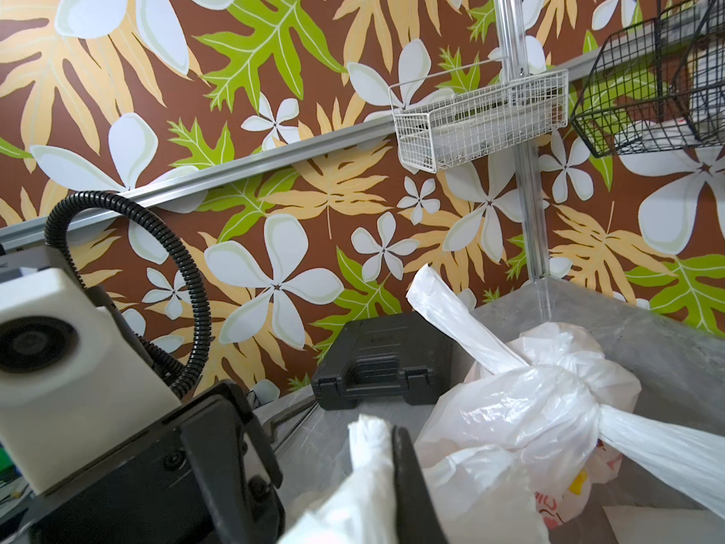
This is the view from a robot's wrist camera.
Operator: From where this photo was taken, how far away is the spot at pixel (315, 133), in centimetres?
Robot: Its depth is about 57.4 cm.
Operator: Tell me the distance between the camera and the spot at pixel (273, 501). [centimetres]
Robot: I'd say 13.8 cm.
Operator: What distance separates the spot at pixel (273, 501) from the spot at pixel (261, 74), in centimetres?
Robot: It comes to 58.3 cm.
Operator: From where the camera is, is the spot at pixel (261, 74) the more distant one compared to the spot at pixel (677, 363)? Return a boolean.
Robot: true
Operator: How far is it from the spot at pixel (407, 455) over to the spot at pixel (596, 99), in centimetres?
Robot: Around 62.6 cm, point to point.
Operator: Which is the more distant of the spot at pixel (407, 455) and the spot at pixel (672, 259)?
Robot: The spot at pixel (672, 259) is further.
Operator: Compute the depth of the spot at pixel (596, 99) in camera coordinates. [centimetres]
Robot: About 47.2 cm.
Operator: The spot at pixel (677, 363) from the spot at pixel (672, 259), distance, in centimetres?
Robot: Looks like 16.7 cm.
